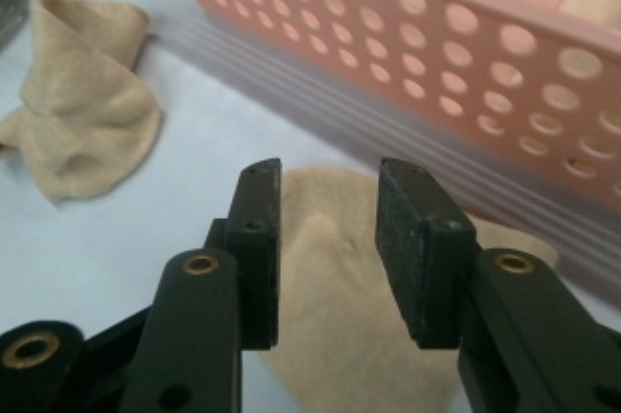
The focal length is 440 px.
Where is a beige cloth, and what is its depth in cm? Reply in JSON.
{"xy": [83, 127], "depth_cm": 19.6}
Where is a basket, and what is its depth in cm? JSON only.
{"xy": [419, 13], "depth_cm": 12.3}
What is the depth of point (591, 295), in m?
0.143
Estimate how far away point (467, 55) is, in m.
0.126
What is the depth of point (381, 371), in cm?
13.8
